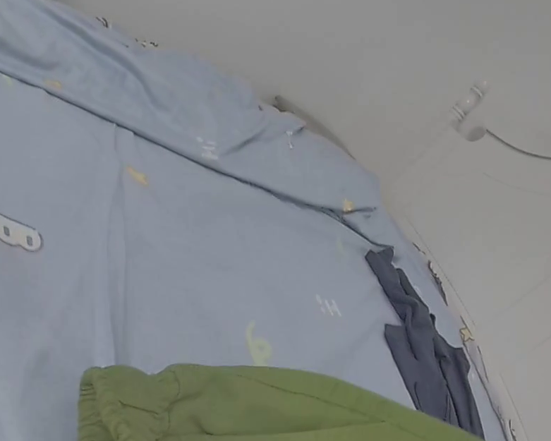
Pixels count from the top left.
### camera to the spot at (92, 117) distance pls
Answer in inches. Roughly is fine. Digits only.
17

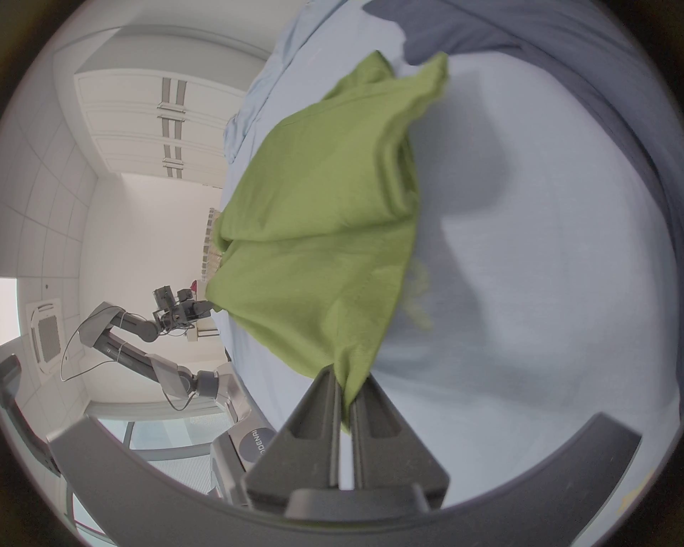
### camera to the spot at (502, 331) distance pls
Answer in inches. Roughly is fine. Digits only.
2

